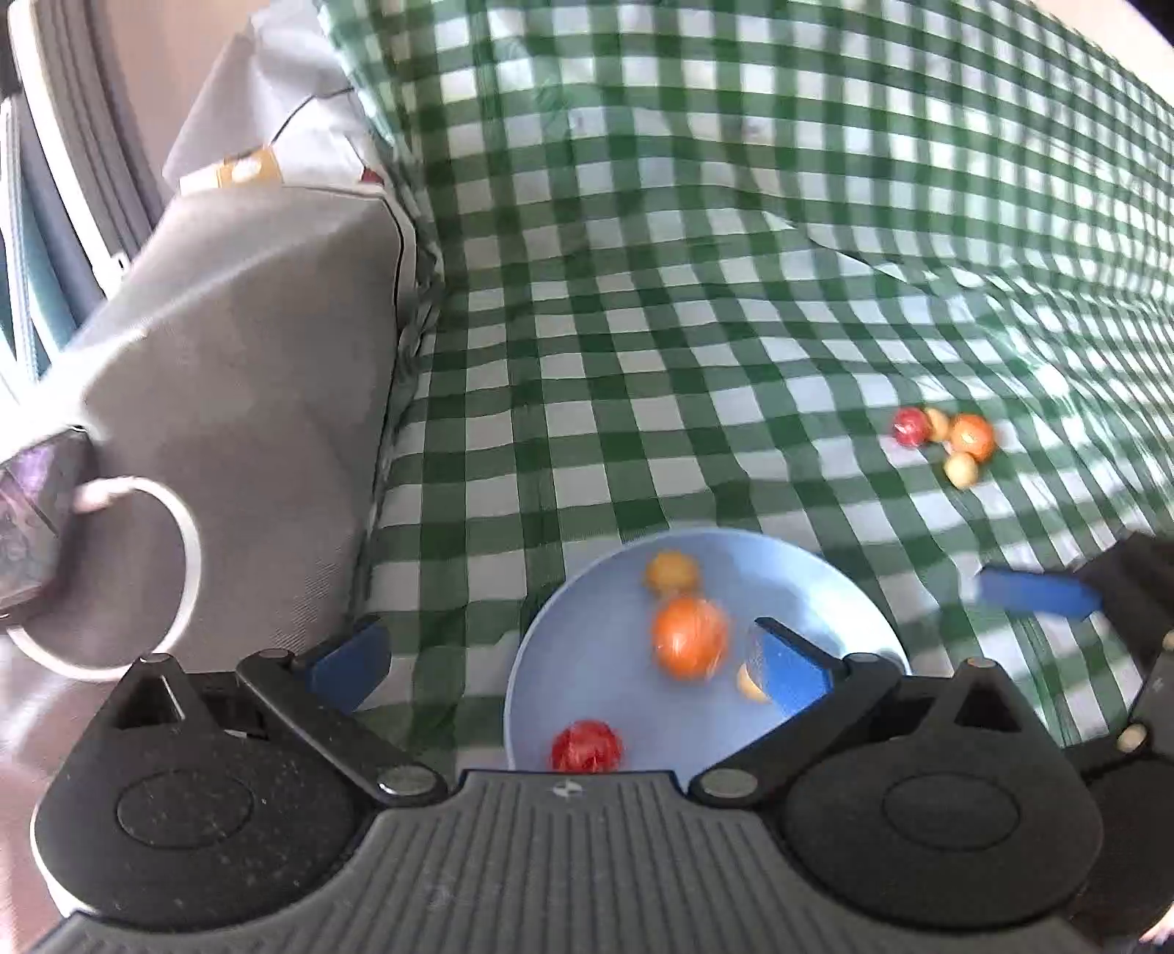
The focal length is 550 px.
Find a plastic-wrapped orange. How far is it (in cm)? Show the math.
Pixel: (690, 630)
Opposite edges: (652, 637), (727, 637)
Apparent span = 727 - 652 = 75 px
Real span ~ 3.4 cm
Distance = focal length * real span / apparent span = 550 * 3.4 / 75 = 24.9 cm
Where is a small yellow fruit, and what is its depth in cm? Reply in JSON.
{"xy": [960, 465], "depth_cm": 31.7}
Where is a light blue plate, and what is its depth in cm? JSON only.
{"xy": [585, 660], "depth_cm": 25.1}
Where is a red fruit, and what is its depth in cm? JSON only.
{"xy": [585, 746], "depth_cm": 20.8}
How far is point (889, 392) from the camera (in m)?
0.375
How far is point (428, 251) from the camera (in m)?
0.419
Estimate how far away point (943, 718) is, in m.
0.065
